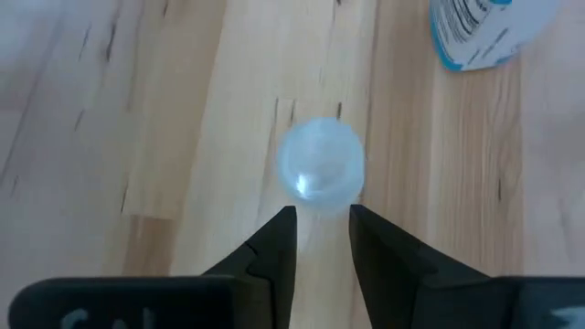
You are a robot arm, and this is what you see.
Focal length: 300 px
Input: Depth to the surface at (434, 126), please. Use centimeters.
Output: 15.6 centimeters
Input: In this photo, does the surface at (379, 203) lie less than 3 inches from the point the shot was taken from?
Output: No
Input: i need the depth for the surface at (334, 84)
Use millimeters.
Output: 171 millimeters
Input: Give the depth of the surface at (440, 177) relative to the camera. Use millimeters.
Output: 150 millimeters
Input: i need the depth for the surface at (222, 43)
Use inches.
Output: 7.5 inches
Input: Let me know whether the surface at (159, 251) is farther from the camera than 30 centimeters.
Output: No
